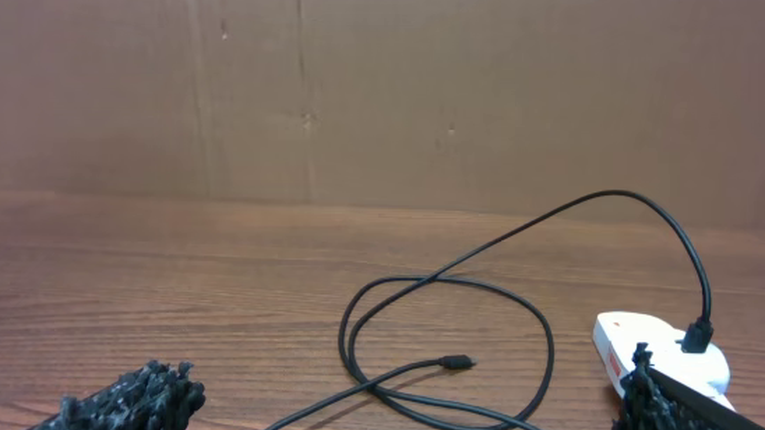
> Which side of the white adapter is its near side to the gripper, left or right, as the camera sees it?
Left.
> If this photo were rotated 180 degrees, would the white adapter end up left of centre?
Yes.
